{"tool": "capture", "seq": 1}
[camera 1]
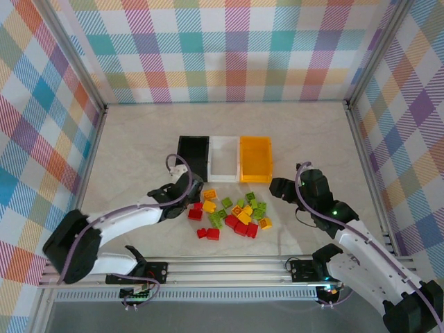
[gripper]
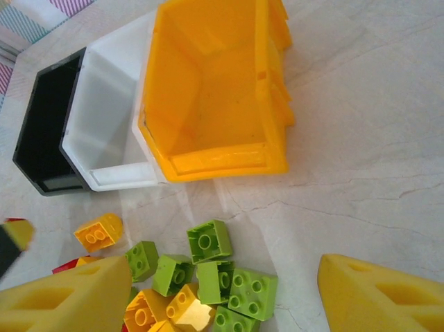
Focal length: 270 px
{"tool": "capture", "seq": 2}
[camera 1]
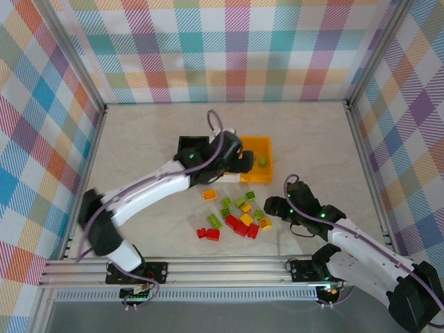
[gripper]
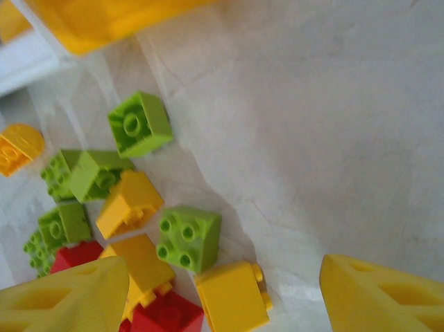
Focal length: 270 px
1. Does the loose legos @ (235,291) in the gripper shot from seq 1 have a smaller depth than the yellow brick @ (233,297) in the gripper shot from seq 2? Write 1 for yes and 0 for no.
0
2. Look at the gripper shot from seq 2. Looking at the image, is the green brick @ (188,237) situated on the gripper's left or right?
Left
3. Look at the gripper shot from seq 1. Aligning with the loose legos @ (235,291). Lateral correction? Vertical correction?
Right 0.012 m, down 0.110 m
